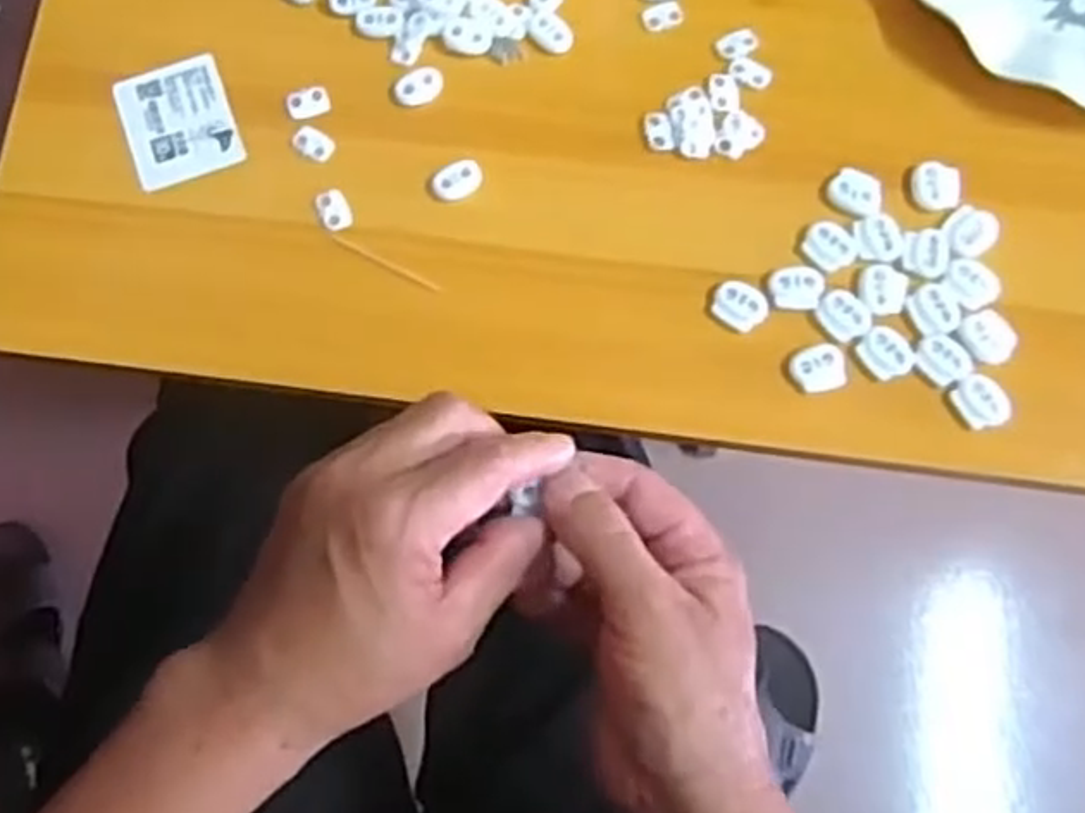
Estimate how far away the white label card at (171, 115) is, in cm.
52.6
